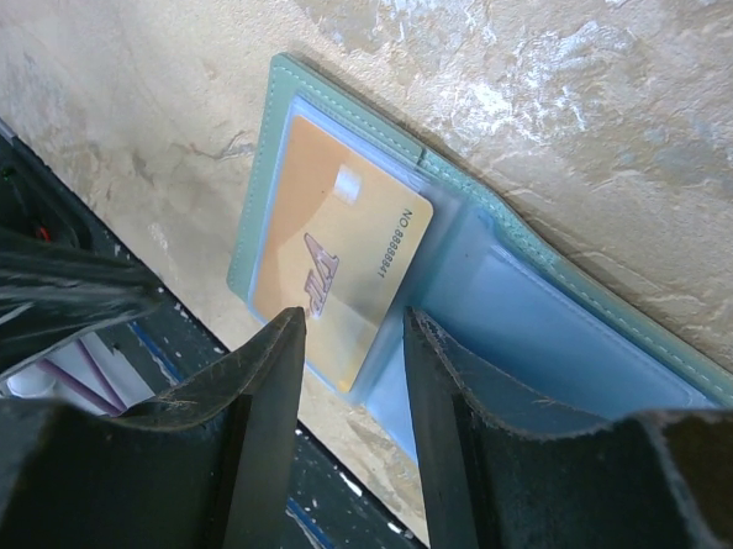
Input: Where would you grab the card holder near 501,290, its right or left side, to pull it out toward the nearest side edge of the image?
Output: right
Input: If the image were rotated 180 degrees, which side would the card holder near 501,290 be on, left or right?
Output: left
